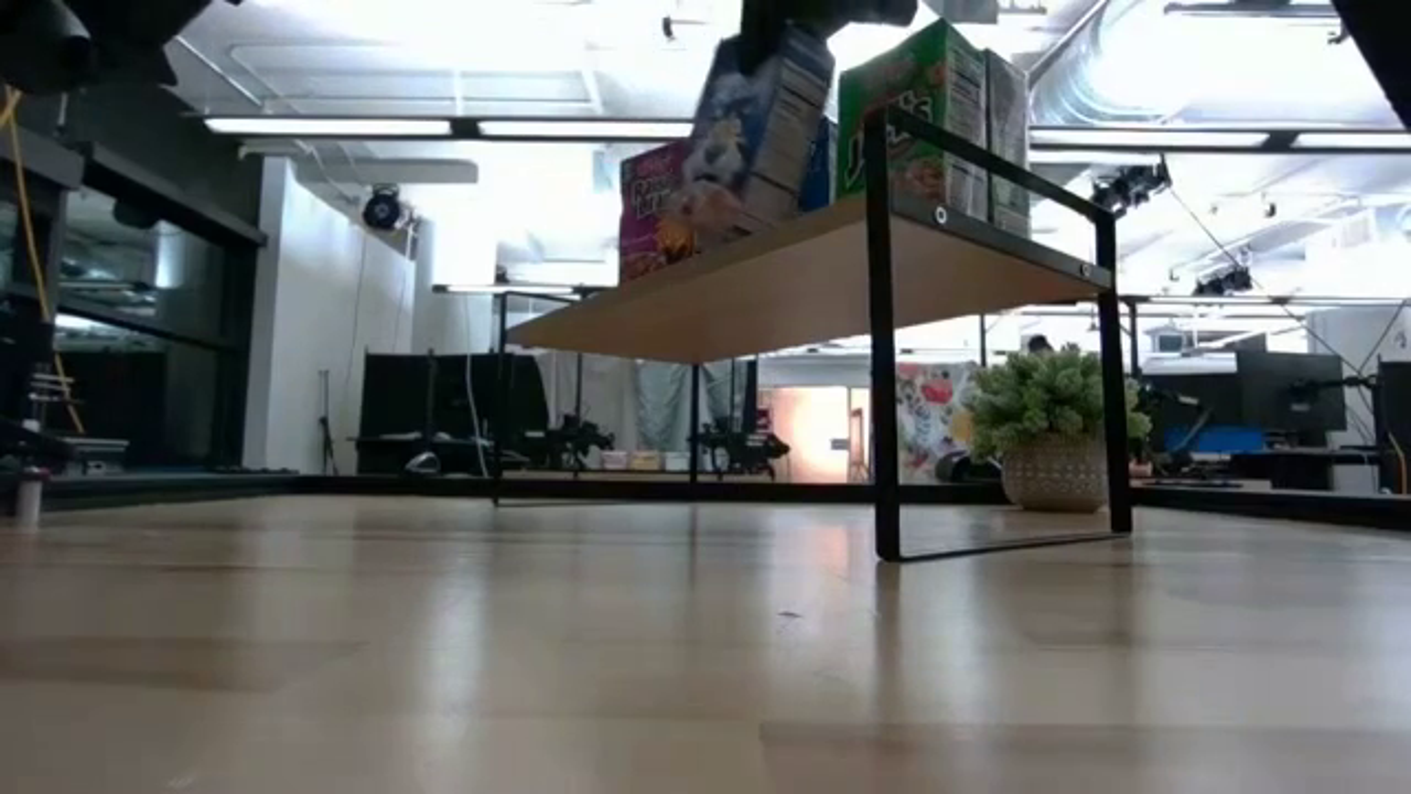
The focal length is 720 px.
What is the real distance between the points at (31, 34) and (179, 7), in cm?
7.2
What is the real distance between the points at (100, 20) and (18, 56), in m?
0.045
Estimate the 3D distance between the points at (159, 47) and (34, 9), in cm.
5.8
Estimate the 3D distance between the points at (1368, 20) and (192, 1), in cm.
65.5
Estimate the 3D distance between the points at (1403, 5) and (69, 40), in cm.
72.7
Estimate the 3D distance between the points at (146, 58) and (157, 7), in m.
0.033
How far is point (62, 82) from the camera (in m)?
0.423
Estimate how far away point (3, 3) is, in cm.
37.7
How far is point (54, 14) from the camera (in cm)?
39.6
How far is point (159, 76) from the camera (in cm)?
42.8
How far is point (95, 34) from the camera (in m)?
0.407
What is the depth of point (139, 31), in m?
0.414
